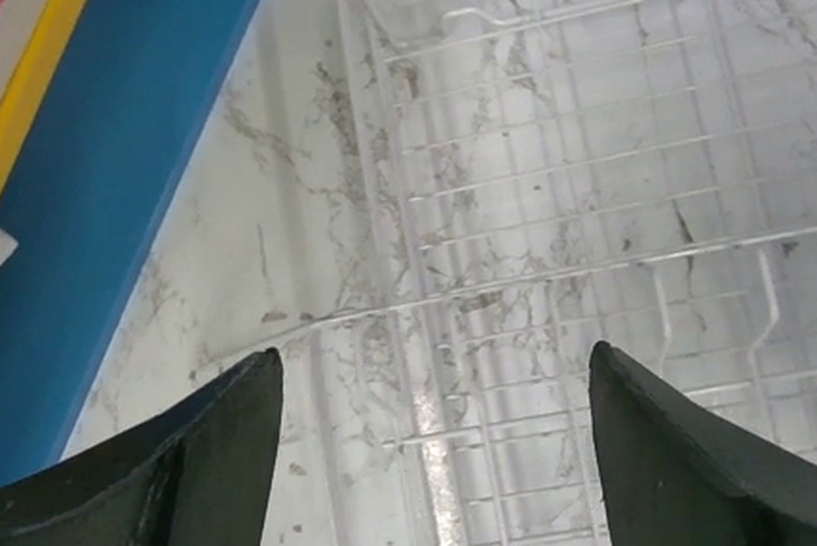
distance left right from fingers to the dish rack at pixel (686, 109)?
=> right 5.5 inches
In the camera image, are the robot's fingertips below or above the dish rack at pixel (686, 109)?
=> below
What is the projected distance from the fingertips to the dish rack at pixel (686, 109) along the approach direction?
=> about 10.0 inches
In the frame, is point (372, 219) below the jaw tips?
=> no
